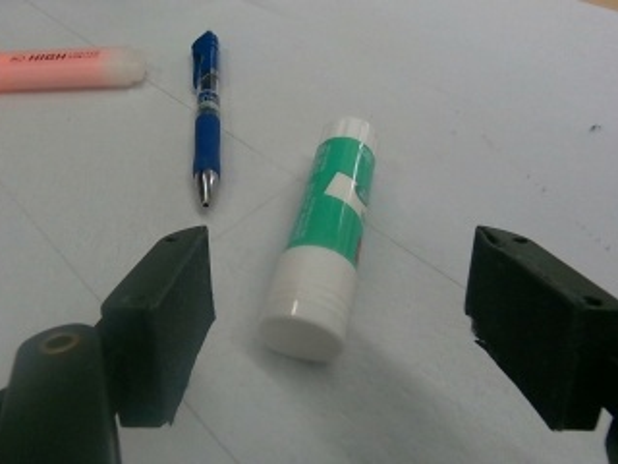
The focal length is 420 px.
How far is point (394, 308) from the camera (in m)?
0.14
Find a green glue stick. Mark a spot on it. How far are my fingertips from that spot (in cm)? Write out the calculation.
Where the fingertips would meet: pixel (335, 263), depth ~ 11.2 cm
Green glue stick: pixel (304, 319), depth ~ 11.3 cm
Forward = object depth - fingertip depth = 11.3 - 11.2 = 0.1 cm
Right of the fingertips ~ -0.8 cm
Down from the fingertips ~ 1.5 cm
Distance = sqrt(forward**2 + right**2 + down**2) = sqrt(0.1**2 + (-0.8)**2 + 1.5**2) = 1.7 cm
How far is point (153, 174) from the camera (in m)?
0.18
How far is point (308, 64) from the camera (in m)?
0.25
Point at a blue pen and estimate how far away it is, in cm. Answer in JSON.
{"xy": [205, 45], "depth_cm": 24.1}
